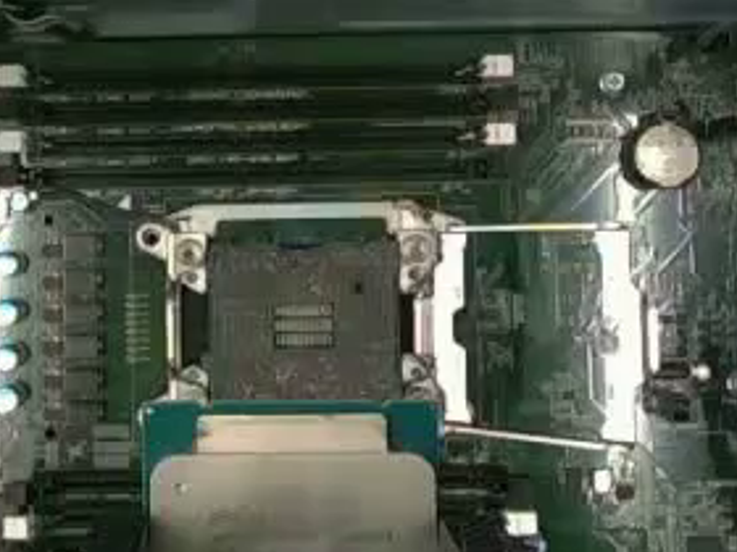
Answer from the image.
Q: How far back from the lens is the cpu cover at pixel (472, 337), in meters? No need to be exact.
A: 0.33 m
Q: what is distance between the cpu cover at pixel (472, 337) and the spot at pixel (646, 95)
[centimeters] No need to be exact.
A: 9 cm
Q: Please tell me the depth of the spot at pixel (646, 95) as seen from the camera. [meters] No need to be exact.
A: 0.34 m
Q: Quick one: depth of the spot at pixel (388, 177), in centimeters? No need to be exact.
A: 33 cm
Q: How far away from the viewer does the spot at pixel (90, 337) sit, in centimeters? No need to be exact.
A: 32 cm
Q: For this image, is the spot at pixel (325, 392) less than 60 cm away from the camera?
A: yes
